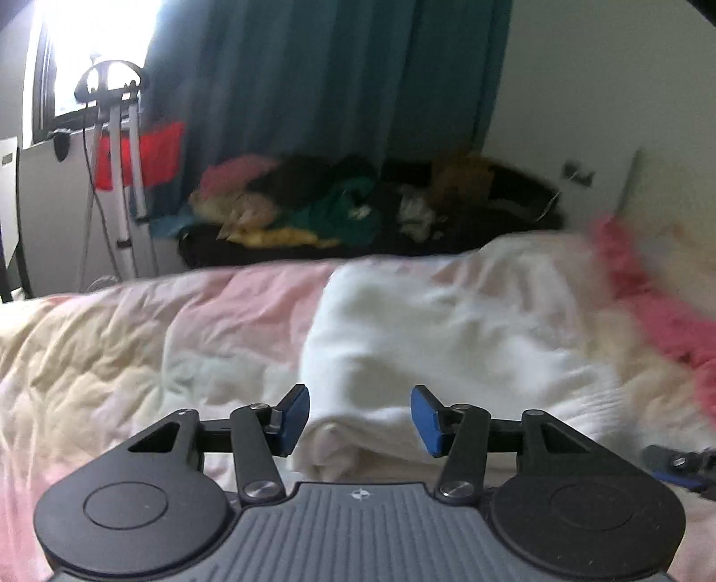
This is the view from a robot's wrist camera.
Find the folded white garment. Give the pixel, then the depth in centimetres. 429,340, 33.7 cm
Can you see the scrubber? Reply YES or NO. NO
